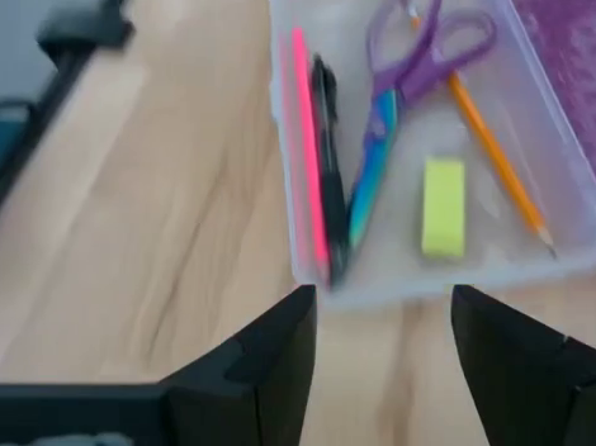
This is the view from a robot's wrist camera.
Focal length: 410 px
(1) If the two vertical halves of the frame changed places, would the purple-handled scissors be found to the left of the centre line?
(A) yes
(B) no
Solution: A
(2) Which half of the photo would a careless crop have to discard to lose the purple-handled scissors, right or left?
(A) left
(B) right
Solution: B
